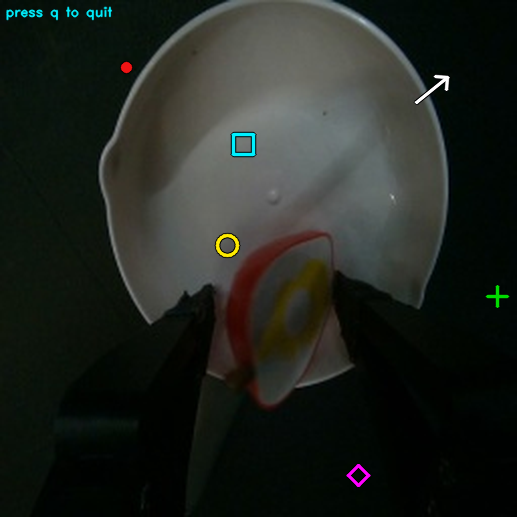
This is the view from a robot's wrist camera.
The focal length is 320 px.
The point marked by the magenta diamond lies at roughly 0.181 m from the camera.
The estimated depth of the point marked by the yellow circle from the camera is 0.141 m.
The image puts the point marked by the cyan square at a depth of 0.132 m.
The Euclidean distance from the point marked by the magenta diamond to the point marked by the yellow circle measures 0.128 m.
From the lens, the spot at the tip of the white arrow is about 0.136 m away.
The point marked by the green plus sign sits 0.161 m from the camera.
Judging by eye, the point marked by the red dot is 0.128 m from the camera.
